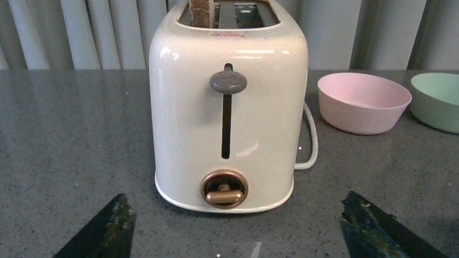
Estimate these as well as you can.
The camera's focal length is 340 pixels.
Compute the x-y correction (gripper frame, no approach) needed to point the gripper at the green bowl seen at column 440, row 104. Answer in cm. right by 29.3 and down by 11.5
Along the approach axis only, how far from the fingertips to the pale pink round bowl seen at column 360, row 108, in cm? 27.7
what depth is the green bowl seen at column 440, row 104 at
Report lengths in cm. 41.6
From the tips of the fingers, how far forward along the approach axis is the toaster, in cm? 11.2
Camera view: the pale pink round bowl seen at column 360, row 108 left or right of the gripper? right
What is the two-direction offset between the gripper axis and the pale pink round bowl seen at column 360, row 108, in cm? right by 18.2 and down by 11.1
